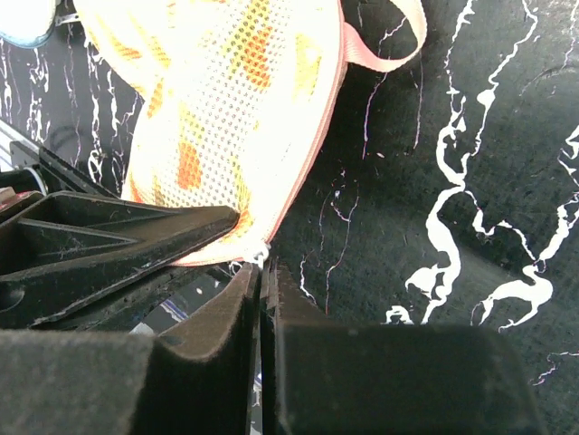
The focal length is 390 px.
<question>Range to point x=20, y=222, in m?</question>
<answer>0.143m</answer>
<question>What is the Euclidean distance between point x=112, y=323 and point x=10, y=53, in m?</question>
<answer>0.491m</answer>
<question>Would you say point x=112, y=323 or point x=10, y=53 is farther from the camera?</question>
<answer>point x=10, y=53</answer>
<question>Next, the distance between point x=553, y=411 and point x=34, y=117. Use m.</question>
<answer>0.566m</answer>
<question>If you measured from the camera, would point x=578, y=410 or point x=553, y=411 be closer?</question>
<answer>point x=553, y=411</answer>
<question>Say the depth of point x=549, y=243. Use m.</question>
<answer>0.174m</answer>
